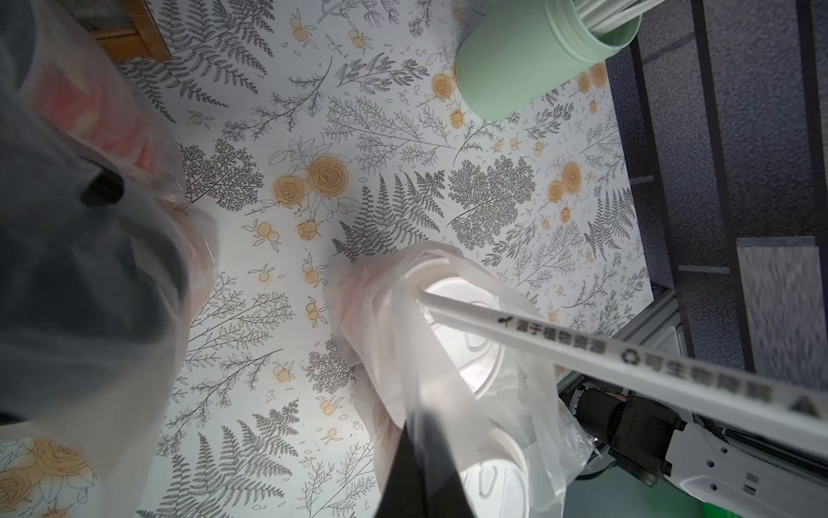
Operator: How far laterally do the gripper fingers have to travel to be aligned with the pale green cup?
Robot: Right by 100 mm.
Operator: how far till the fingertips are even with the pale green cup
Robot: About 246 mm.
